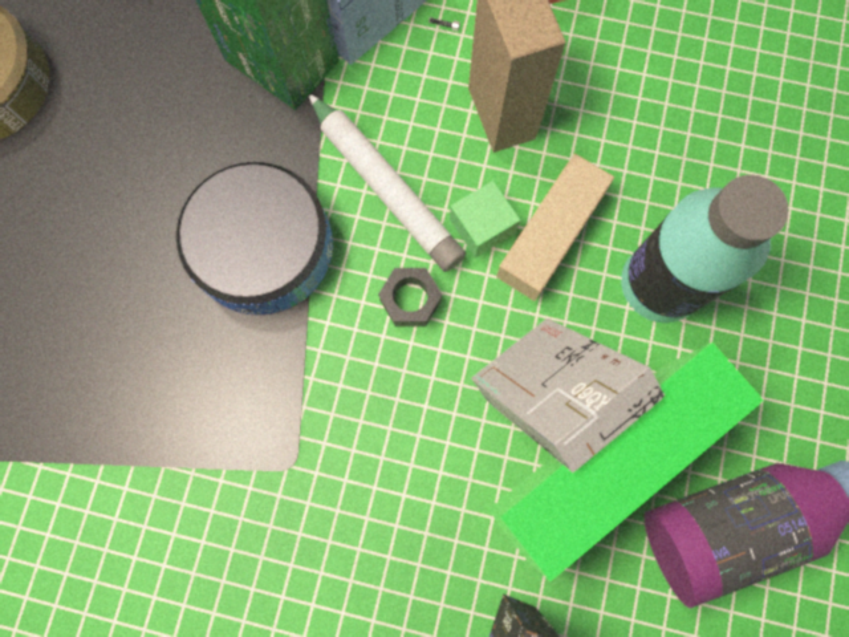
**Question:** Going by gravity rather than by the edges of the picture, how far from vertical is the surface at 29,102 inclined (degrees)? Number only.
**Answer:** 0

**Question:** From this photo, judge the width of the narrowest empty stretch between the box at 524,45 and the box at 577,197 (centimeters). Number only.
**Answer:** 3

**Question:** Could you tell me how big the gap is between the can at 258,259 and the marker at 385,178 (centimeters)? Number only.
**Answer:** 3

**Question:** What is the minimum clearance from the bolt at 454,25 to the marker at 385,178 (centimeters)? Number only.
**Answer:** 9

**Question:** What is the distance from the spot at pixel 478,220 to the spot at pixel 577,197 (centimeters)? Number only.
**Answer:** 6

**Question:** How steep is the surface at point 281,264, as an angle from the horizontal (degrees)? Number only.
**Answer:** 0

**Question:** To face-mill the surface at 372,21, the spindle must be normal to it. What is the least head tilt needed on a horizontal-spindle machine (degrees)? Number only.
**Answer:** 0

